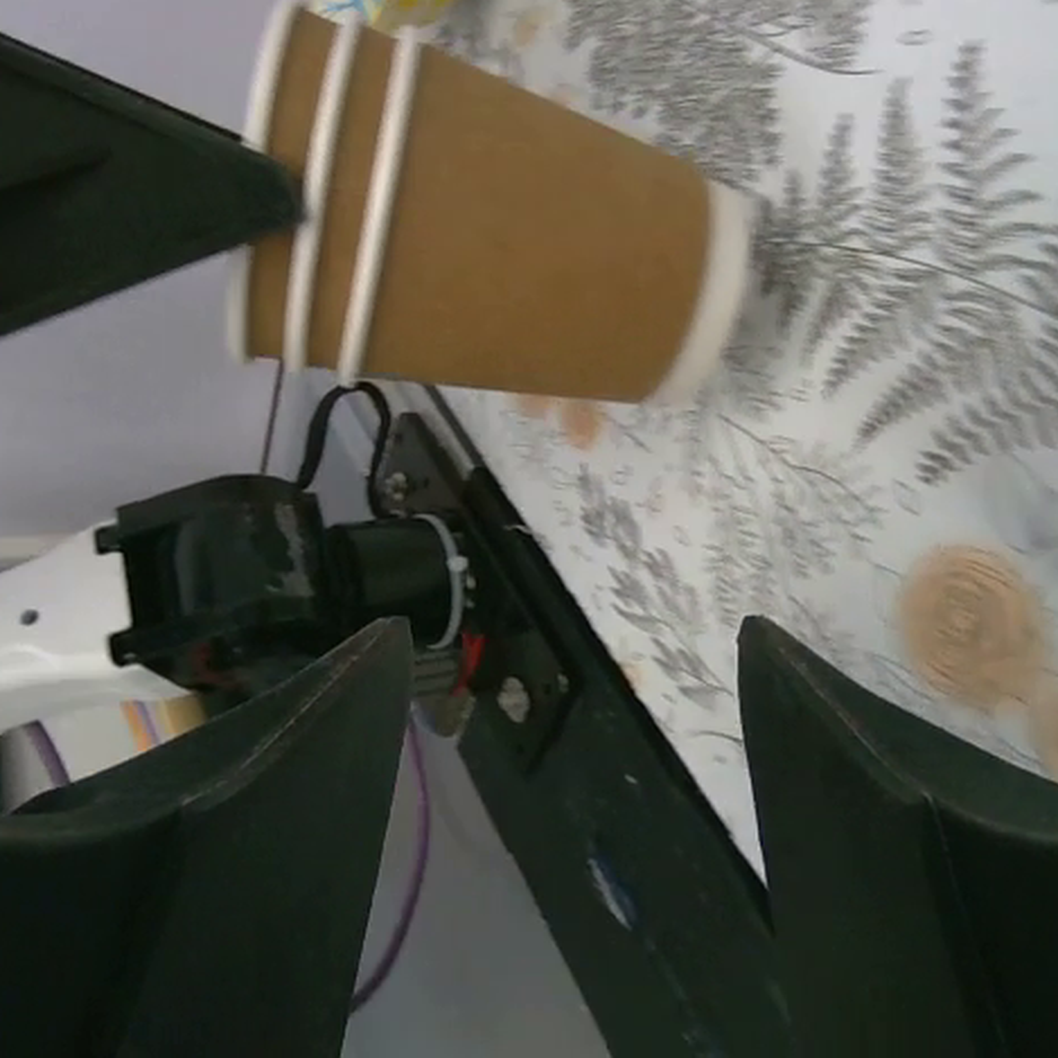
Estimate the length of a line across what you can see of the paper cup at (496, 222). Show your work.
Physical span ≈ 7.0 cm
Edges: (480, 387), (510, 86)
Apparent span = √((510 − 480)² + (387 − 86)²) = 302 px
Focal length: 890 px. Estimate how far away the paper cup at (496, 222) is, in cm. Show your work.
Distance = focal length × physical span ÷ apparent span = 890 × 7.0 ÷ 302 = 20.6 cm
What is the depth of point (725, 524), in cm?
28.7
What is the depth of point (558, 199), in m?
0.20
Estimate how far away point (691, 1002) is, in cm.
31.4
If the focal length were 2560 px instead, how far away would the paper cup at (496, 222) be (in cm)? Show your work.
Distance = focal length × physical span ÷ apparent span = 2560 × 7.0 ÷ 302 = 59.3 cm
